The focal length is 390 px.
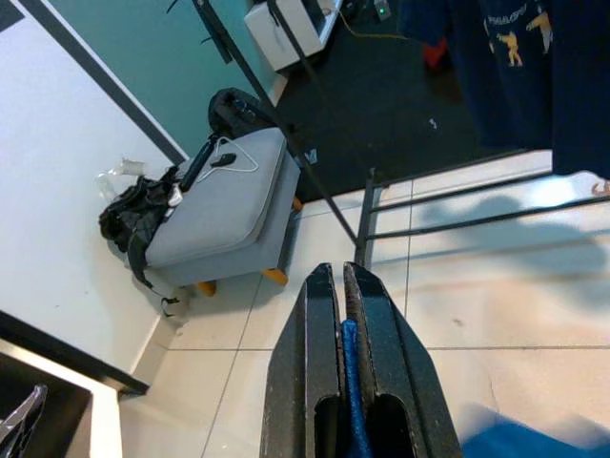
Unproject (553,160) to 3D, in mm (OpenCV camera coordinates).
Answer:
(427, -106, 656)

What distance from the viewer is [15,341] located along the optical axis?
1.04 m

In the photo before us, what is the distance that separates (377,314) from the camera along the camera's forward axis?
0.08 metres

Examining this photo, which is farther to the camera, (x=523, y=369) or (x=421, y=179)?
(x=421, y=179)

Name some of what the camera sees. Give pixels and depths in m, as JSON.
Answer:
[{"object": "cloth", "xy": [350, 354], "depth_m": 0.076}]

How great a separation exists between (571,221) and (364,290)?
103.3 centimetres

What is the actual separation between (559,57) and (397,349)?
2.088 feet

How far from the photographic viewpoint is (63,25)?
4.085ft

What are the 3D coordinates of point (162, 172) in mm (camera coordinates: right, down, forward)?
(-515, -184, 1403)

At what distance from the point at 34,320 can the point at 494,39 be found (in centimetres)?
126.2

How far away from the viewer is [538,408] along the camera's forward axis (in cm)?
73.3

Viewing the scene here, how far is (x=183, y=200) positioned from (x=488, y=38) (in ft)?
3.17

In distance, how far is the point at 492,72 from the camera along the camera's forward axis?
657mm

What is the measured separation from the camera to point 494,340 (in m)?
0.84

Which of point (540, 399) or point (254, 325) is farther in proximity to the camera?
point (254, 325)

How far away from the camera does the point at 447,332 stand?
2.960ft

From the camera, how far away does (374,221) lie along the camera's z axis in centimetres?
123.3
